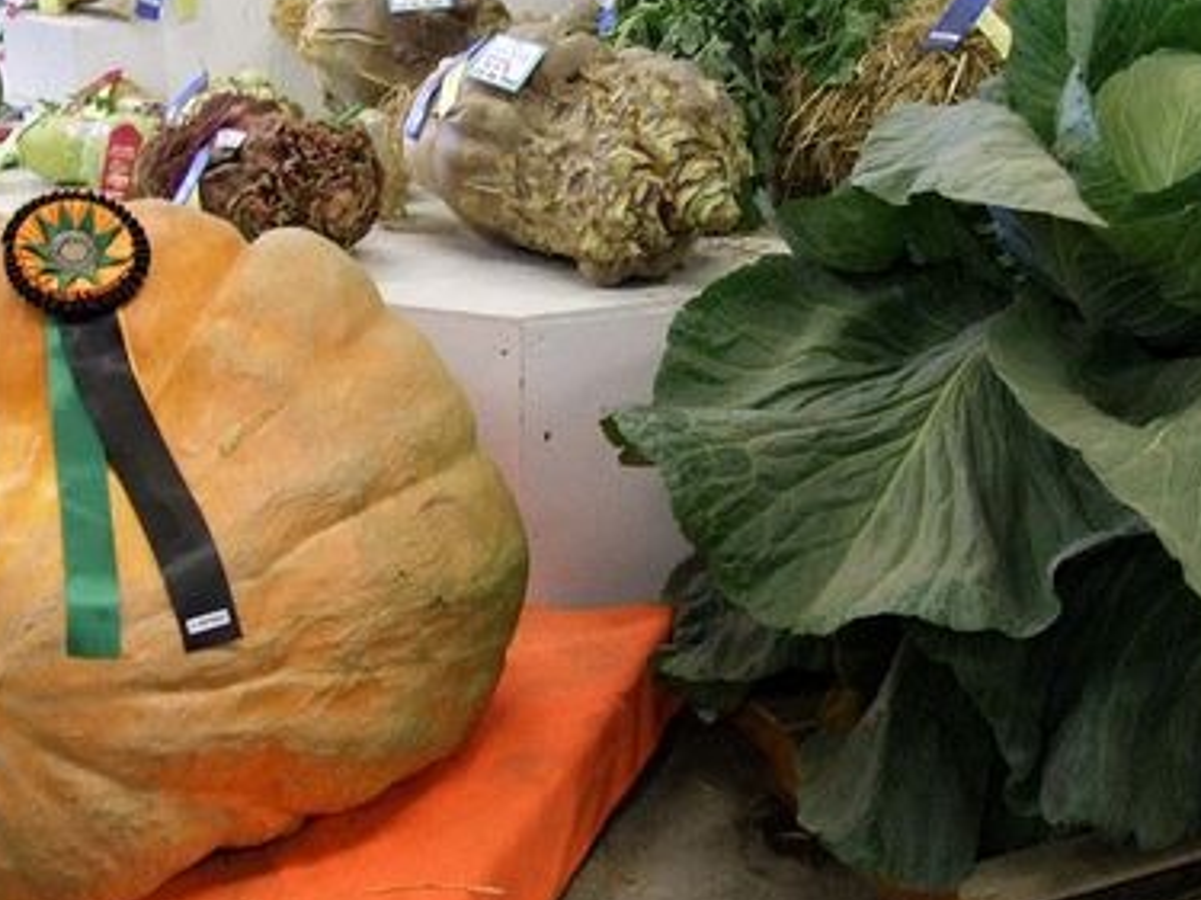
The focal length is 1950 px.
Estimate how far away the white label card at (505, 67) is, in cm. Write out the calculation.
Opposite edges: (467, 52), (532, 77)
True size ≈ 9.5 cm
Size in pixels = √((532 − 467)² + (77 − 52)²) = 70 px
Distance from the camera = focal length × true size ÷ size in pixels = 1950 × 9.5 ÷ 70 = 264.6 cm
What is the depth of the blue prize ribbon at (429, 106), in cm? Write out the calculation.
Opposite edges: (465, 57), (401, 134)
True size ≈ 14.5 cm
Size in pixels = √((465 − 401)² + (134 − 57)²) = 100 px
Distance from the camera = focal length × true size ÷ size in pixels = 1950 × 14.5 ÷ 100 = 282.8 cm
